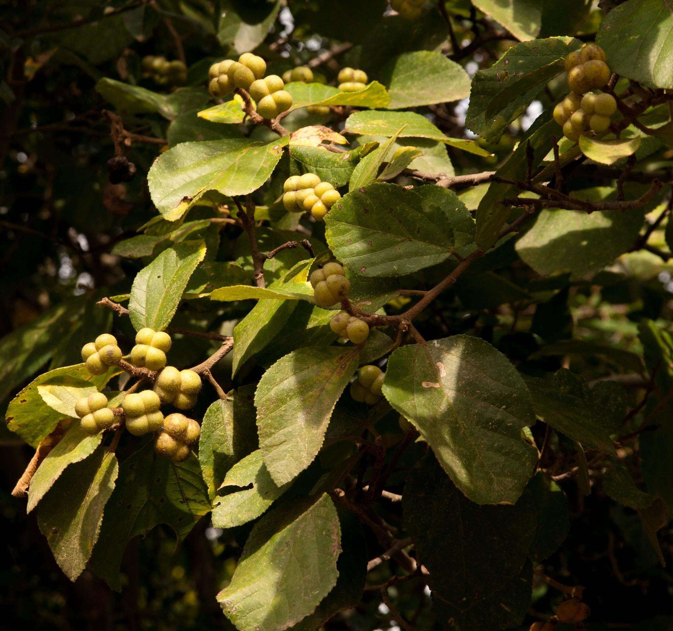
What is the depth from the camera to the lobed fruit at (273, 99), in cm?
103.2
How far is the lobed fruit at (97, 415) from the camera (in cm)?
96.6
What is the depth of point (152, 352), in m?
0.980
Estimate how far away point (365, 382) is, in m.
0.999
